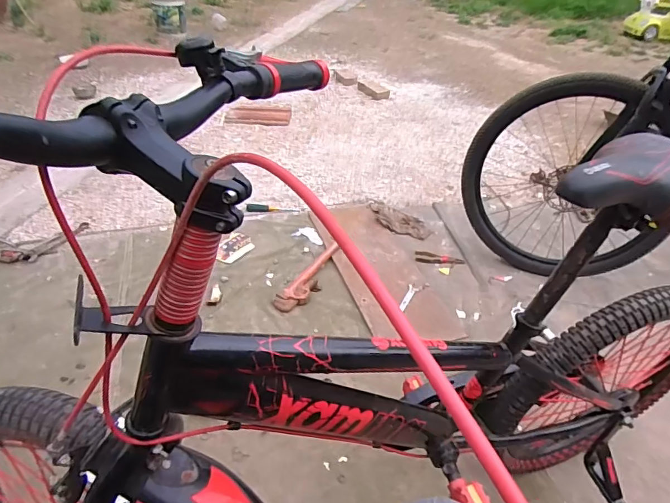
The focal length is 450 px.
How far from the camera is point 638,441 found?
101.3 cm

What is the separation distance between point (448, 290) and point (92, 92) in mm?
2036

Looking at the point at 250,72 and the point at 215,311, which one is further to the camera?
the point at 215,311

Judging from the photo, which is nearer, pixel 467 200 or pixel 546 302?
pixel 546 302

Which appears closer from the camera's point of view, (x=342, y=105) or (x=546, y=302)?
(x=546, y=302)

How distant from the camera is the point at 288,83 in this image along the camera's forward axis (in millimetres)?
466

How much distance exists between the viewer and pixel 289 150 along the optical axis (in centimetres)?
215.2

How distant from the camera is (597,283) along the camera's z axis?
1543 mm

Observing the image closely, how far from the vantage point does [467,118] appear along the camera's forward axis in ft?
8.605

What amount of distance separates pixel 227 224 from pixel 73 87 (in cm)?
235.2

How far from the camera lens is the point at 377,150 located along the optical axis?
220.4 cm

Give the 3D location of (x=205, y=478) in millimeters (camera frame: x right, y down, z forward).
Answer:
(-129, 225, 447)

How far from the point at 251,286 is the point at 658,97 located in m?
1.230

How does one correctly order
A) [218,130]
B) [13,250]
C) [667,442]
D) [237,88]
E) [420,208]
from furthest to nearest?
1. [218,130]
2. [420,208]
3. [13,250]
4. [667,442]
5. [237,88]

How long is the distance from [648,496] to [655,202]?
0.801 meters

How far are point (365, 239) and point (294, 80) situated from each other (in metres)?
1.145

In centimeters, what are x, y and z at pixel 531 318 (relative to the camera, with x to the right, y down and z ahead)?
(25.2, 8.6, 56.8)

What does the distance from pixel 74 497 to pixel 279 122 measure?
2073mm

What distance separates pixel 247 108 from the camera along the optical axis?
2.408m

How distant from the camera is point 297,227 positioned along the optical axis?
162.3 centimetres

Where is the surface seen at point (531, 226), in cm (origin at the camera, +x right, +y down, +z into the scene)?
(71.2, -9.1, 160.3)

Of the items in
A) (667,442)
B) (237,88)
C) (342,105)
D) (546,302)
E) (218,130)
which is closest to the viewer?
(237,88)

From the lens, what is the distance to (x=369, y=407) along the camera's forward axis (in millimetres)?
550
